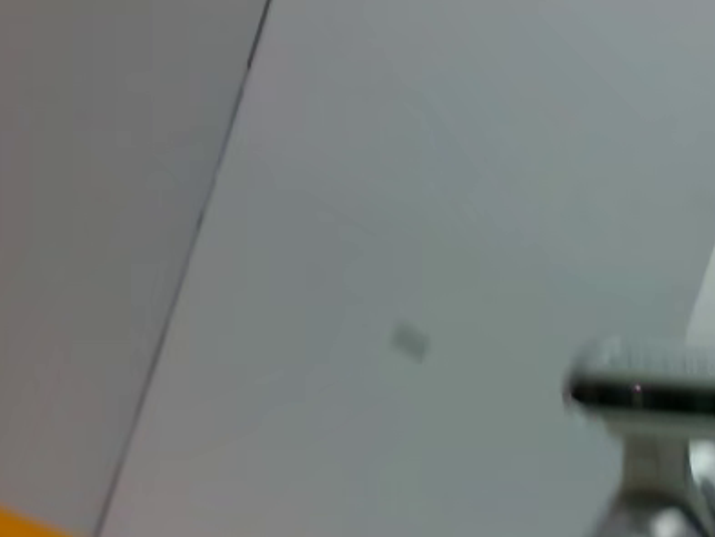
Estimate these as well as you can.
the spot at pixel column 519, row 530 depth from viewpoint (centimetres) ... 84.8
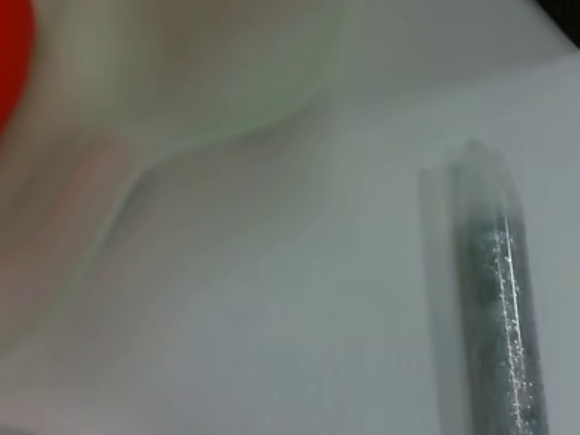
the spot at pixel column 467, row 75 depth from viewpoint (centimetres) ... 22.0
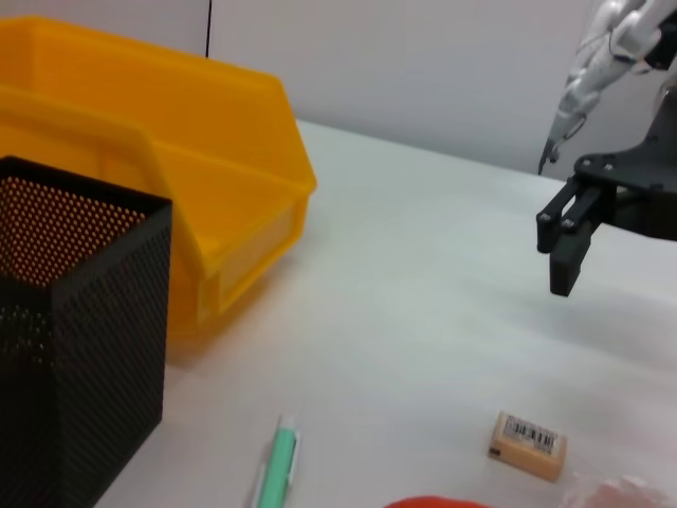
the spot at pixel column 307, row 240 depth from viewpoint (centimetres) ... 47.5
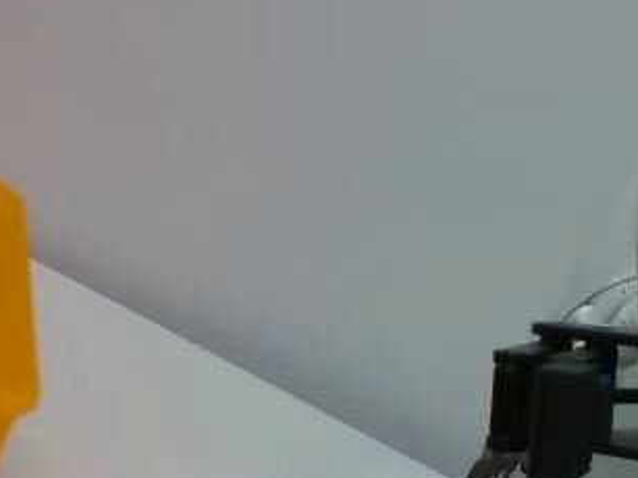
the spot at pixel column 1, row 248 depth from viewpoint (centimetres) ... 43.0
